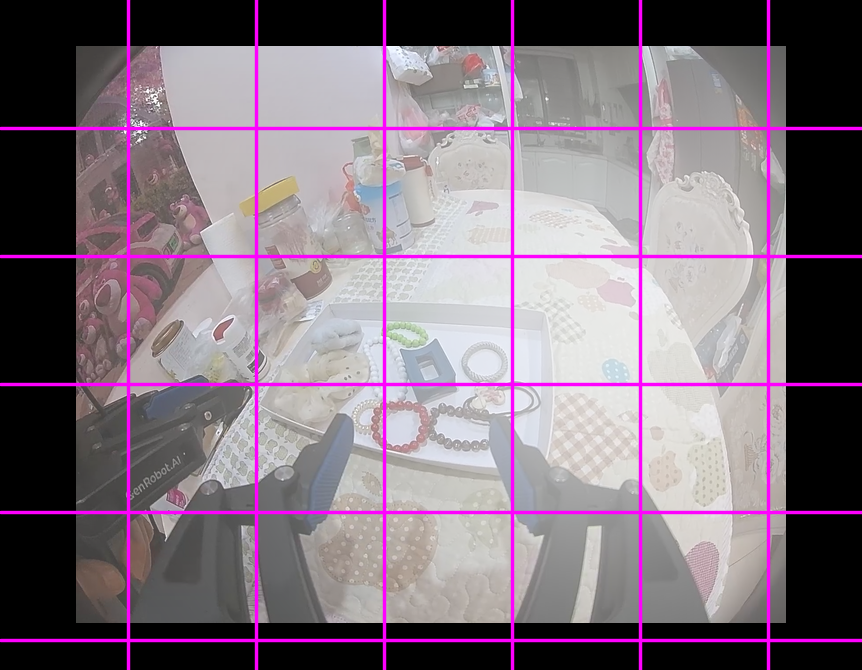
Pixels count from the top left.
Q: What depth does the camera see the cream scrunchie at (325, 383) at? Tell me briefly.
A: Looks like 30.7 centimeters.
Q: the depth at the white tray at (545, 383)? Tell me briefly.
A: Looks like 27.3 centimeters.
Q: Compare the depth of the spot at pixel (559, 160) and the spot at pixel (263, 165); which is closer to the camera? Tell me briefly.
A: I'd say the spot at pixel (263, 165).
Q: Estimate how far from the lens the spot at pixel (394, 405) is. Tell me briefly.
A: Approximately 29.6 centimeters.
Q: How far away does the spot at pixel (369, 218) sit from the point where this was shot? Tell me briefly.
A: The spot at pixel (369, 218) sits about 53.8 centimeters away.
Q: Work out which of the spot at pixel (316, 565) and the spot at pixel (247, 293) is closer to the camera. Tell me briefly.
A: The spot at pixel (316, 565) is nearer.
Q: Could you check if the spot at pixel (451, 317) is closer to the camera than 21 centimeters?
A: no
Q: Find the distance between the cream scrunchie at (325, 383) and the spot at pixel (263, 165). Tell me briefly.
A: About 57.9 centimeters.
